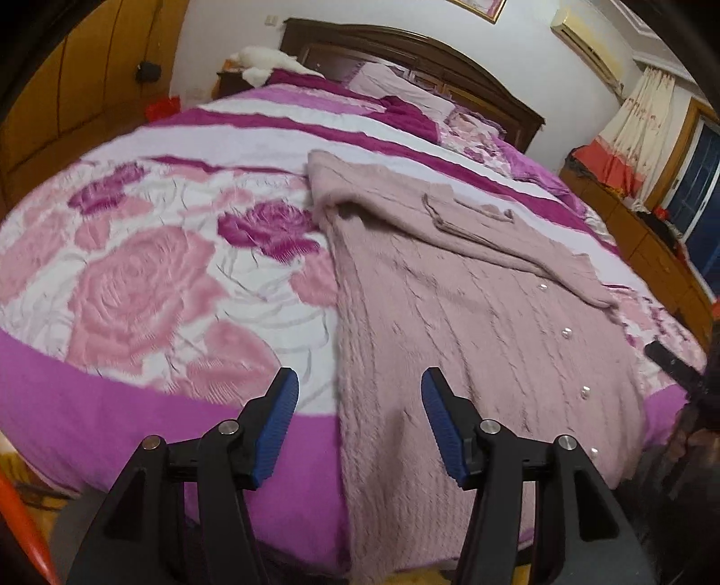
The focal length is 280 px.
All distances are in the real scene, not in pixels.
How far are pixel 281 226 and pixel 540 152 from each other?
8.586 feet

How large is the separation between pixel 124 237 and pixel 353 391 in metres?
0.204

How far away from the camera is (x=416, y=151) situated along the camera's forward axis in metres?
0.605

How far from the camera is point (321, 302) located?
0.170 metres

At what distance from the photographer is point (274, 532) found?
8.7 centimetres

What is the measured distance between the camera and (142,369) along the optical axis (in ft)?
0.353

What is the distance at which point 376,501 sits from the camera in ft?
0.345

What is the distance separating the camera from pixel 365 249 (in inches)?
7.94

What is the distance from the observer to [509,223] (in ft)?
1.375

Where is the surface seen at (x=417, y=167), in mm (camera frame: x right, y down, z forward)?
(107, -248, 461)

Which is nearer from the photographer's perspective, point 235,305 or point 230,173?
point 235,305

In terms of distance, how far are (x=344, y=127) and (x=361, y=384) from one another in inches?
26.42

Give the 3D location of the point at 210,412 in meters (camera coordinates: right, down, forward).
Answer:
(-0.070, 0.052, 0.110)

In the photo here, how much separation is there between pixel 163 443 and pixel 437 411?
9.4cm

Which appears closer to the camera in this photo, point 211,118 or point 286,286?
point 286,286

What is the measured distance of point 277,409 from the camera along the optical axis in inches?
3.53

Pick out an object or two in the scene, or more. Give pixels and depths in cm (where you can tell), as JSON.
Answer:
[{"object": "low wooden cabinet", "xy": [652, 242]}, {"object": "dusty pink knit cardigan", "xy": [472, 324], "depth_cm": 19.2}]

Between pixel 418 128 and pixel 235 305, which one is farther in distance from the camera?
pixel 418 128
